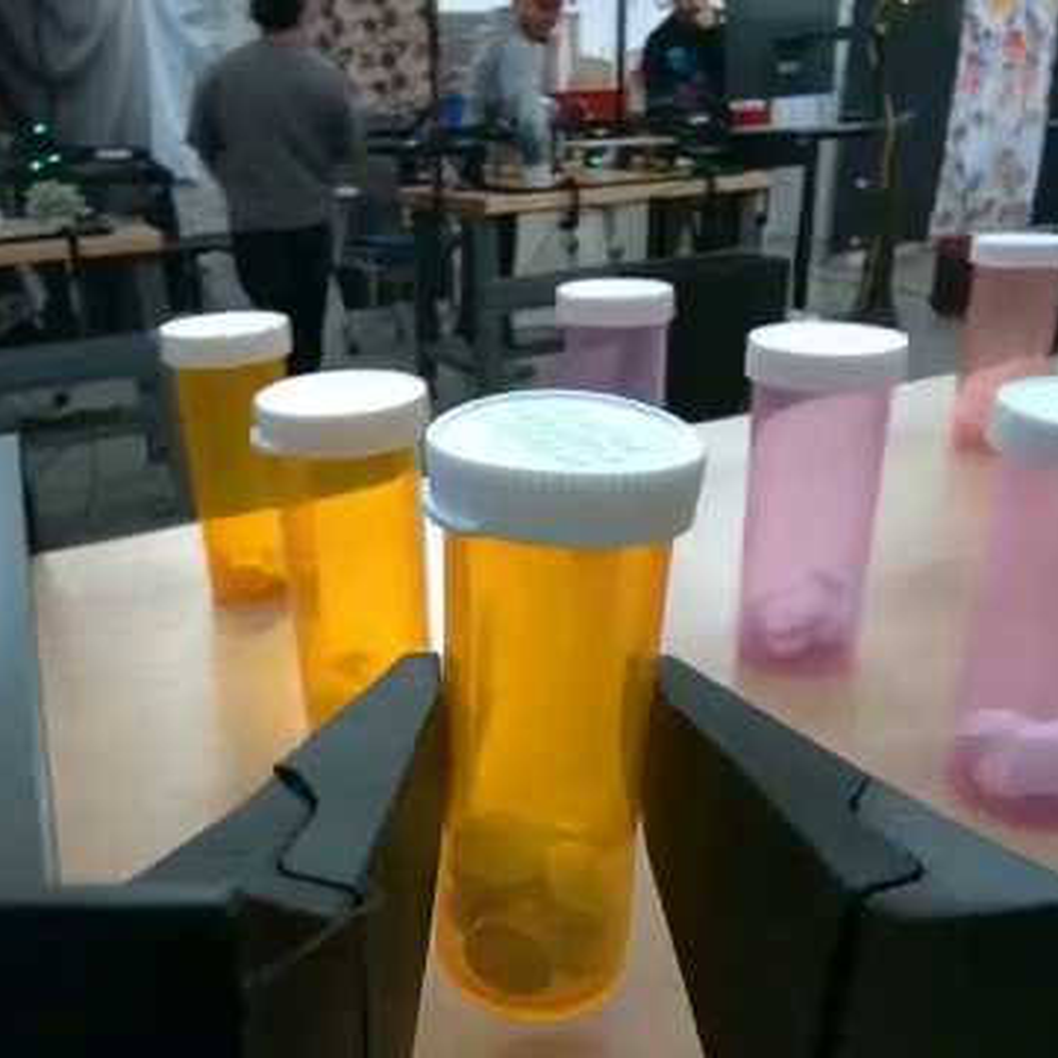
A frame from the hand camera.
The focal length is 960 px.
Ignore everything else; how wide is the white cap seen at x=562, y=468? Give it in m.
0.024 m

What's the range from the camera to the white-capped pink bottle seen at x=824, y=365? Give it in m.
0.149 m

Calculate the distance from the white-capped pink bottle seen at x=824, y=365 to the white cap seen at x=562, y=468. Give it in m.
0.084 m

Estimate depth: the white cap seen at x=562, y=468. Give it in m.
0.082 m

